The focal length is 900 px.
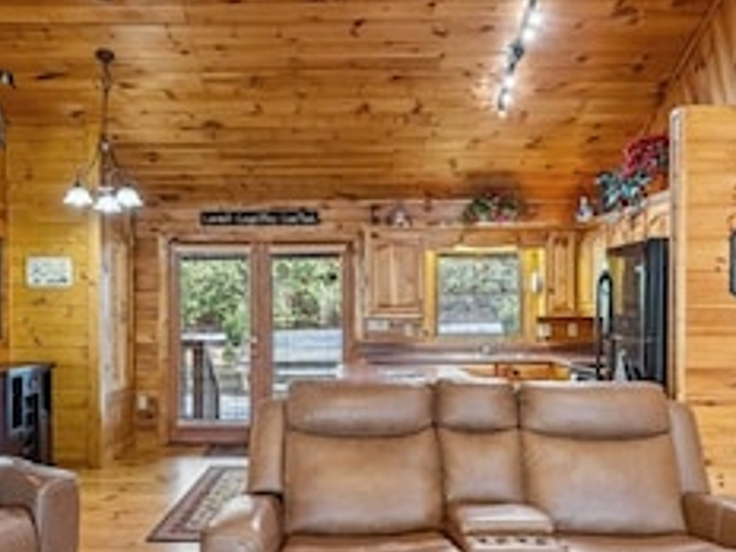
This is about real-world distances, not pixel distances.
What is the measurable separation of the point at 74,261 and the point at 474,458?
4.52 m

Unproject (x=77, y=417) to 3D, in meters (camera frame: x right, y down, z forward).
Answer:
(-2.26, 1.11, 6.76)

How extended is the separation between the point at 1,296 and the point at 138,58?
2.18 metres

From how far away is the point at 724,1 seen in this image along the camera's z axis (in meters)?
5.47

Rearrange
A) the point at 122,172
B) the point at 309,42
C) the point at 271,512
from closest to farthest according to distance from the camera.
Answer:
1. the point at 271,512
2. the point at 309,42
3. the point at 122,172

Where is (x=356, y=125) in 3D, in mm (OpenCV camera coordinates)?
(-106, -1122, 6884)

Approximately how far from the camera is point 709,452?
14.7ft

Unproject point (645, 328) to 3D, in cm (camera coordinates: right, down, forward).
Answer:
(149, 30, 495)

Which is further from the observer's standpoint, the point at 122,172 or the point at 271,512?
the point at 122,172

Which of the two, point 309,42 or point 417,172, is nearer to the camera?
point 309,42

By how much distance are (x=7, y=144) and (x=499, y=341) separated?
433 cm

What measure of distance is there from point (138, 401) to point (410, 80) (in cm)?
397

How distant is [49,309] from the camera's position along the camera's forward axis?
22.4 ft

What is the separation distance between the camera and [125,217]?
26.1ft

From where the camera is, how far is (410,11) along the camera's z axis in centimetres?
557

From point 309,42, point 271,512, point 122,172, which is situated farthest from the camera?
point 122,172

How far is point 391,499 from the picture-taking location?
3173 mm

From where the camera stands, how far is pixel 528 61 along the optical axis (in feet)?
20.3

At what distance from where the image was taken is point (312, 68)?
611 cm

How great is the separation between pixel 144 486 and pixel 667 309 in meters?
3.63

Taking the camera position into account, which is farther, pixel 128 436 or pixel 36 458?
pixel 128 436

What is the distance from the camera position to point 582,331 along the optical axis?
294 inches

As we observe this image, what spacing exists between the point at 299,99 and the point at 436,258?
2.36 meters
